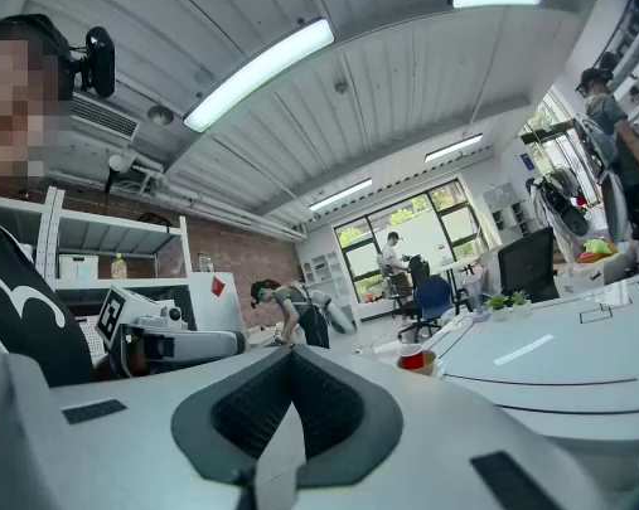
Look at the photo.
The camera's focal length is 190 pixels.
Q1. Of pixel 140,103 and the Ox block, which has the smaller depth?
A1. No Ox block in this image.

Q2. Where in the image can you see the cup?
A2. 414,358

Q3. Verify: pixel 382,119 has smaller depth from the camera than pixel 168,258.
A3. No.

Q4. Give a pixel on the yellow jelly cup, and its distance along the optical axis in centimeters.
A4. No yellow jelly cup in view.

